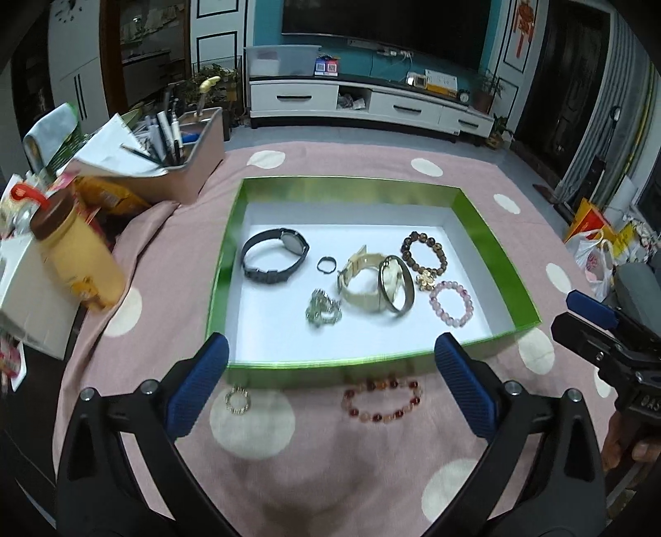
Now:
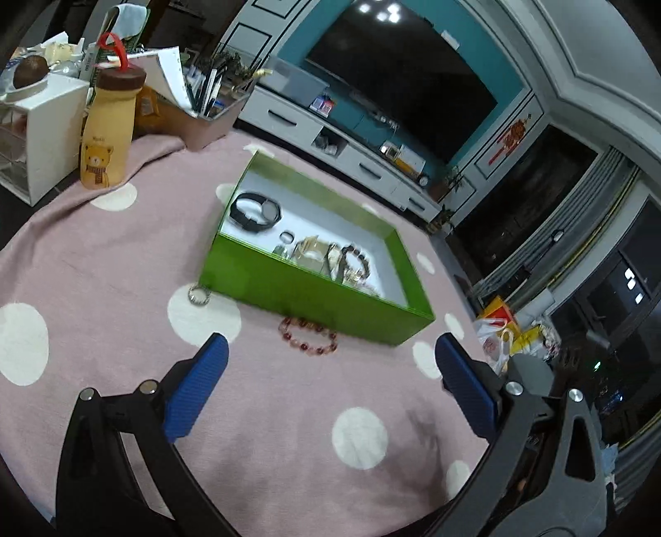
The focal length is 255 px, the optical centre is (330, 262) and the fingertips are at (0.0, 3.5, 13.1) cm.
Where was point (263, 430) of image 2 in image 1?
[341, 523]
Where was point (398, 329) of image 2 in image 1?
[497, 345]
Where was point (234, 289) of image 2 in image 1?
[277, 379]
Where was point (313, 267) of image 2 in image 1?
[368, 307]
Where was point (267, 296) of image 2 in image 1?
[318, 374]
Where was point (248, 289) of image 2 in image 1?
[293, 375]
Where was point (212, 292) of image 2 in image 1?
[251, 391]
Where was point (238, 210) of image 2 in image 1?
[251, 268]
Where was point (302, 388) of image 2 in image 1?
[382, 467]
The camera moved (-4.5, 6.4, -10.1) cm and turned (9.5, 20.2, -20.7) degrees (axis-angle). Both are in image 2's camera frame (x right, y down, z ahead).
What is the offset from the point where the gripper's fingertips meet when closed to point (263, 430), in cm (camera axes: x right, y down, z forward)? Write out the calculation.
Match in image 1: (341, 523)
Lens distortion: too large to triangulate
Depth: about 16.9 cm
Right of the camera: about -5.4 cm
Down from the camera: about 13.7 cm
From the fingertips = (right, down, depth) - fingertips = (-5.4, 13.7, 16.9) - (0.0, 3.5, 13.1) = (-5.4, 10.2, 3.8) cm
Would the fingertips close on that exact spot? no
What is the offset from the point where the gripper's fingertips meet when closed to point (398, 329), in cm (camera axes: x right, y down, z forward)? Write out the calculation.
Match in image 1: (497, 345)
Lens distortion: too large to triangulate
Depth: about 30.6 cm
Right of the camera: about 8.6 cm
Down from the camera: about 8.6 cm
From the fingertips = (right, down, depth) - fingertips = (8.6, 8.6, 30.6) - (0.0, 3.5, 13.1) = (8.6, 5.1, 17.5) cm
Would the fingertips close on that exact spot? no
